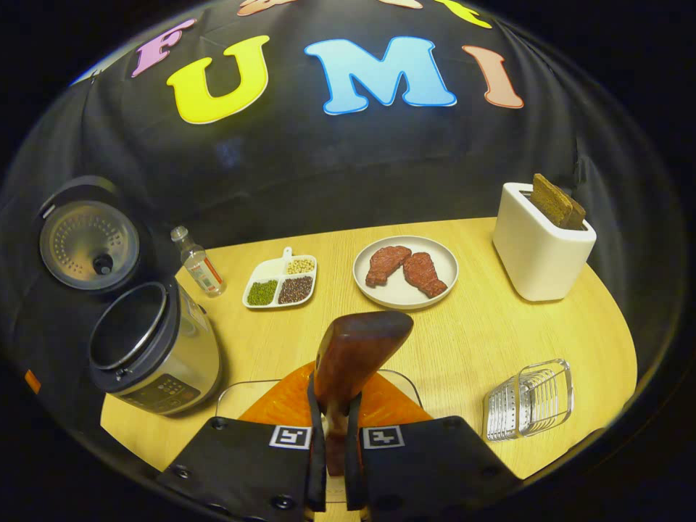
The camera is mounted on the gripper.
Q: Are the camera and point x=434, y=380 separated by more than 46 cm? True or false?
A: False
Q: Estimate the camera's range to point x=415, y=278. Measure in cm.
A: I'd say 40.8 cm.
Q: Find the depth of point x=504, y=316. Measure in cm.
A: Somewhere near 31.2 cm.
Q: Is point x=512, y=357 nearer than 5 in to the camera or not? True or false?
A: False
